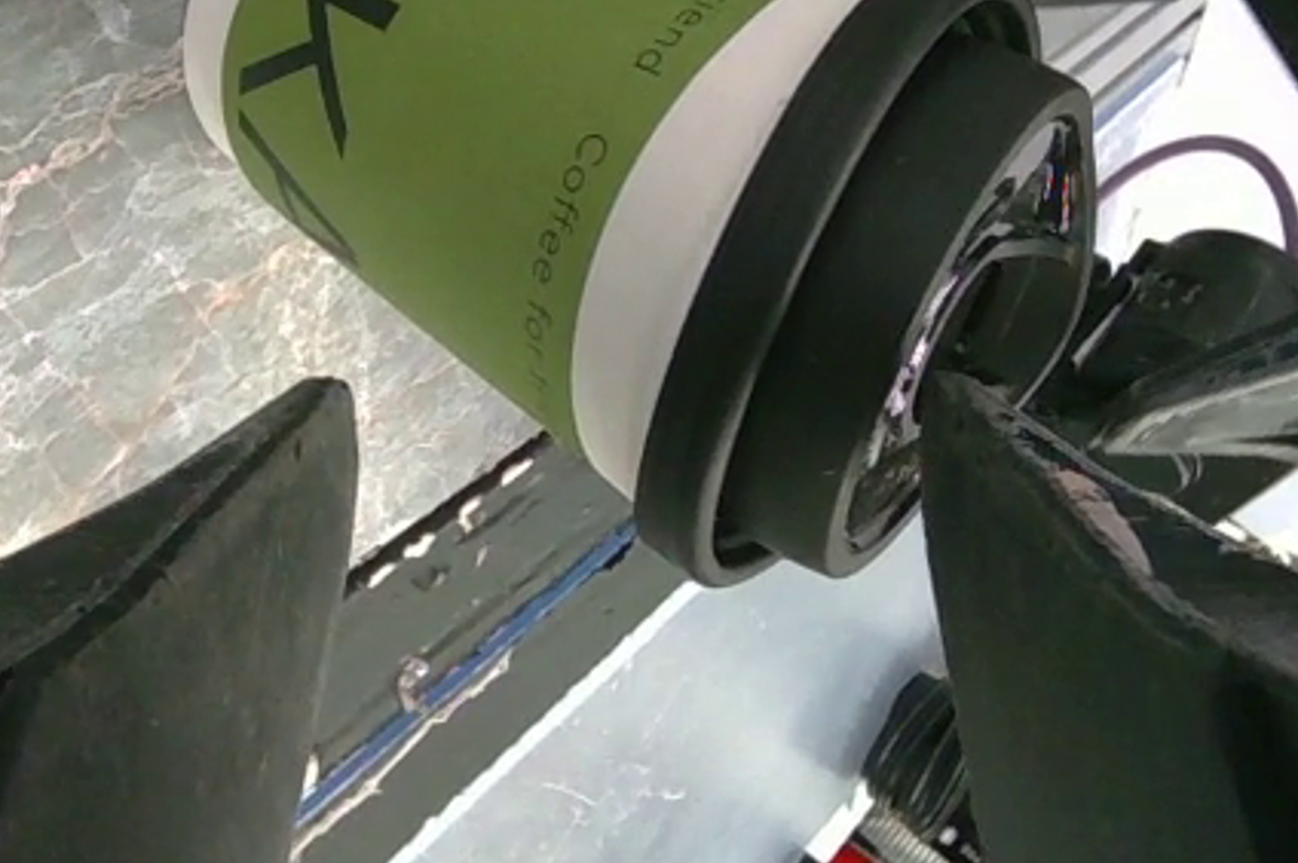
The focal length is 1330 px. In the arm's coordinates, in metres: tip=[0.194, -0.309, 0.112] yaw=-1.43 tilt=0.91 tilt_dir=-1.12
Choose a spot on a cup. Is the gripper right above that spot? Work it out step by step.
Cup: pixel (506, 145)
Spot straight below the gripper: (613, 391)
Error right in the image ~ 0.011 m, after correcting for the viewing angle (in raw pixels, the point is left of the landing spot)
Error up in the image ~ 0.018 m
Image right, in the arm's axes = (cos(yaw), sin(yaw)) = (cos(-1.43), sin(-1.43)) = (0.140, -0.990)
Image up, in the arm's axes = (-sin(yaw), cos(yaw)) = (0.990, 0.140)
Move = error right * image right + error up * image up = 0.011 * (0.140, -0.990) + 0.018 * (0.990, 0.140) = (0.019, -0.008) m
New position = tip + move = (0.194, -0.309) + (0.019, -0.008) = (0.213, -0.317) m
Length of the move = sqrt(0.019**2 + (-0.008)**2) = 0.021 m
Lined up (within 0.02 m)? 0.021 >= 0.02, so no
